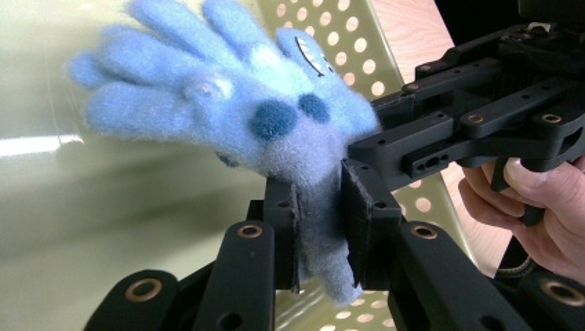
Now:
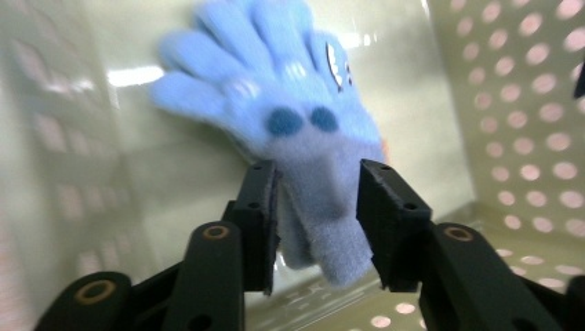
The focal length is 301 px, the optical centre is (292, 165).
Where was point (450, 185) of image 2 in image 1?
hidden
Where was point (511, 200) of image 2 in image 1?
hidden
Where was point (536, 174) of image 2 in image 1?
hidden
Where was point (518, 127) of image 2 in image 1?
hidden
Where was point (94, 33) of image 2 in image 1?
out of view
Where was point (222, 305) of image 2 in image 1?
on the gripper
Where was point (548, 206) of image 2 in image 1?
hidden
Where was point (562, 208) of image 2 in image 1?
hidden
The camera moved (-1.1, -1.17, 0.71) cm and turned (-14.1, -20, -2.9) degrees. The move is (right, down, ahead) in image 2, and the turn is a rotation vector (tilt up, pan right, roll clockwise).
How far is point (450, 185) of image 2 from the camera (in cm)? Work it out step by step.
Same point in image 1: hidden, so can't triangulate
Depth ≈ 19.3 cm
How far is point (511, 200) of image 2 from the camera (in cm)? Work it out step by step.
Same point in image 1: hidden, so can't triangulate
Depth ≈ 17.8 cm
